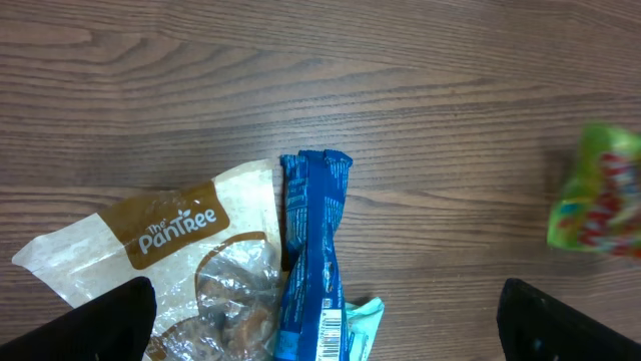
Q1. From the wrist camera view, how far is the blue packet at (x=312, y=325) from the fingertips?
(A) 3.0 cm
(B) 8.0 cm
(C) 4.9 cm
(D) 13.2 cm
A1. (D) 13.2 cm

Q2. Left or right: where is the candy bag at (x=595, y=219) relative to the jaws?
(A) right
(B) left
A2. (A) right

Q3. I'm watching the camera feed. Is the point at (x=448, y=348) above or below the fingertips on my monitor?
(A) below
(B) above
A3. (A) below

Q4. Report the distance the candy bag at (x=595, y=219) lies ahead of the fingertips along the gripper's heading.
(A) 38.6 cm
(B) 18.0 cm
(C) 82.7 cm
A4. (B) 18.0 cm

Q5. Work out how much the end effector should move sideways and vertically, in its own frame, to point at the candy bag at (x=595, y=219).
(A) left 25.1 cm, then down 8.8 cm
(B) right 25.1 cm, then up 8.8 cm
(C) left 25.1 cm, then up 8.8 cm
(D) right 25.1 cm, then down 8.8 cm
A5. (D) right 25.1 cm, then down 8.8 cm

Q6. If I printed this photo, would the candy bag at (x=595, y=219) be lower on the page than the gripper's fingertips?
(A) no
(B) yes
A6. (A) no

